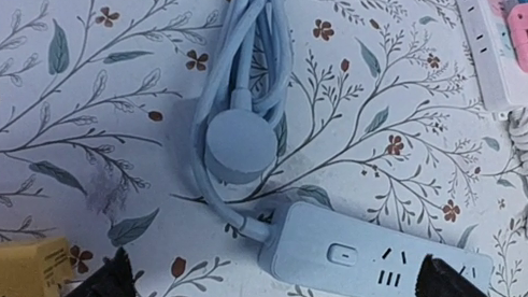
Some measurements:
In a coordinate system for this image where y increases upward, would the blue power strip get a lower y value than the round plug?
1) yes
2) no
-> 1
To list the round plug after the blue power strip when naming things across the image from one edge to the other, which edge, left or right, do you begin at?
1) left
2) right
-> 2
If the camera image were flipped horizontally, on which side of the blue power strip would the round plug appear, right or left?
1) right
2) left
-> 1
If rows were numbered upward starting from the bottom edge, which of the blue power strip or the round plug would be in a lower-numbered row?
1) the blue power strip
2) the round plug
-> 1
